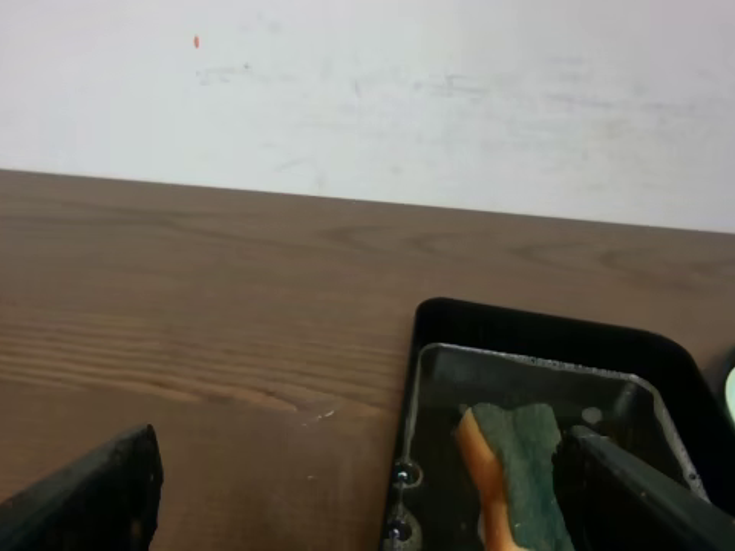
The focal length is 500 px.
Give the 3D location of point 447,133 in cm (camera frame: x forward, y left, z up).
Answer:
(57.0, -9.2, 16.2)

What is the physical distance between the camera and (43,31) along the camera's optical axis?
0.519m

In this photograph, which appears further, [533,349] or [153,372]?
[533,349]

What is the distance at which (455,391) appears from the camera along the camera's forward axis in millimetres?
337

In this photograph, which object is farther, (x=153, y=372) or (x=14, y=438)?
(x=153, y=372)

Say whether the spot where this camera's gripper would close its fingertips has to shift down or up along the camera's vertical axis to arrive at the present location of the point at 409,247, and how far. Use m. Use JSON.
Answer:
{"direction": "up", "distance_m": 0.063}

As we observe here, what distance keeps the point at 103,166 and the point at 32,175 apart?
0.092 meters

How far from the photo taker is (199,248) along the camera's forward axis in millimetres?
481

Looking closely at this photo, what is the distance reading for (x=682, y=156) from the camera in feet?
1.905

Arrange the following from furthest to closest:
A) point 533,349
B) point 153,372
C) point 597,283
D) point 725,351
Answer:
point 597,283 > point 725,351 > point 533,349 > point 153,372

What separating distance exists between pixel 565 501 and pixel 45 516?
0.085 meters

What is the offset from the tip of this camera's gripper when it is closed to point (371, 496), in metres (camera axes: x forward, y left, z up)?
(0.172, -0.004, -0.085)

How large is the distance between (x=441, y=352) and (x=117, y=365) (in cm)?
22.9

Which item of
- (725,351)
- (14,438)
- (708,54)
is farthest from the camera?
(708,54)

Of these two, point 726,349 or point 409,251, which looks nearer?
point 726,349

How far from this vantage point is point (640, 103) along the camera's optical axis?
1.805ft

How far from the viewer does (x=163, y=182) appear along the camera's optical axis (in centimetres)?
60.8

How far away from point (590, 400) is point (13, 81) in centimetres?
66.0

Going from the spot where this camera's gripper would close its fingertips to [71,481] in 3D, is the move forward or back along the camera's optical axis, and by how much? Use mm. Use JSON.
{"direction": "back", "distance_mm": 26}

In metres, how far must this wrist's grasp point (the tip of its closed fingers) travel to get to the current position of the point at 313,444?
0.211

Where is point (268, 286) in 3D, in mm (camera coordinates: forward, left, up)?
(435, 87, -10)

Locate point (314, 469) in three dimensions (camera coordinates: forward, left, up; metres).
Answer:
(0.279, 0.030, -0.109)

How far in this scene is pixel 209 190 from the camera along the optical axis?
606 millimetres

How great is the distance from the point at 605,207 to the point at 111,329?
55.9 cm

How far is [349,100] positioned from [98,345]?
360 mm

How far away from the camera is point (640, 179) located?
59.7cm

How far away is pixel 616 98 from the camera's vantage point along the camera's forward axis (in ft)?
1.800
